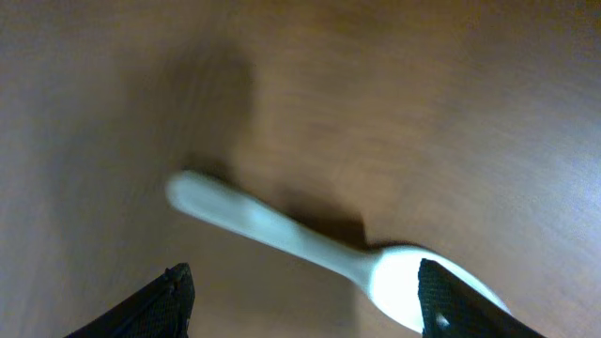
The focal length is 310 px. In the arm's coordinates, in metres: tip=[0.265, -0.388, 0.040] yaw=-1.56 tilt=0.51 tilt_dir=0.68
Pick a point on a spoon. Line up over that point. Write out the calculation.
Spoon: pixel (382, 270)
Going straight down, the gripper lands at: (329, 244)
Offset right in the image ≈ 0.023 m
Offset up in the image ≈ -0.008 m
Image right, in the arm's axes = (cos(yaw), sin(yaw)) = (cos(-1.56), sin(-1.56)) = (0.011, -1.000)
Image up, in the arm's axes = (-sin(yaw), cos(yaw)) = (1.000, 0.011)
Move = offset right × image right + offset up × image up = 0.023 × (0.011, -1.000) + (-0.008) × (1.000, 0.011) = (-0.008, -0.023) m
Goal = tip + move = (0.265, -0.388) + (-0.008, -0.023) = (0.257, -0.411) m
Length of the move = √((-0.008)² + (-0.023)²) = 0.024 m
Lined up already (within 0.02 m)? 0.024 ≥ 0.02, so no
